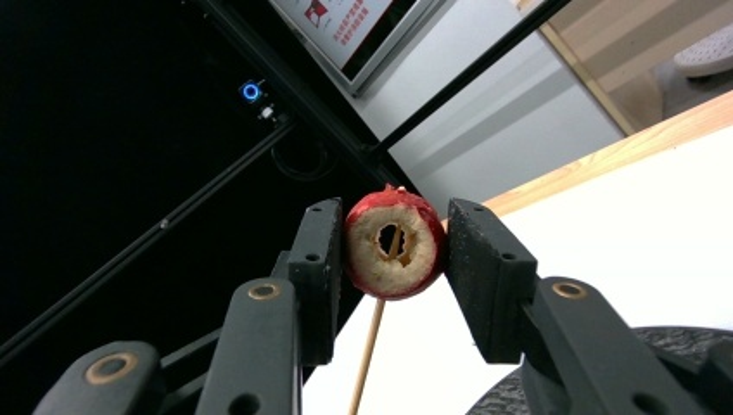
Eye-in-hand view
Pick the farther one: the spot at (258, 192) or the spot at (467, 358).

spot at (258, 192)

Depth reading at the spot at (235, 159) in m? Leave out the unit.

1.368

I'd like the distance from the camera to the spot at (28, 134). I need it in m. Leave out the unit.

1.043

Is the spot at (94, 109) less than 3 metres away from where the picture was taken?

Yes.

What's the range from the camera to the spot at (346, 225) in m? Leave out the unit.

0.098

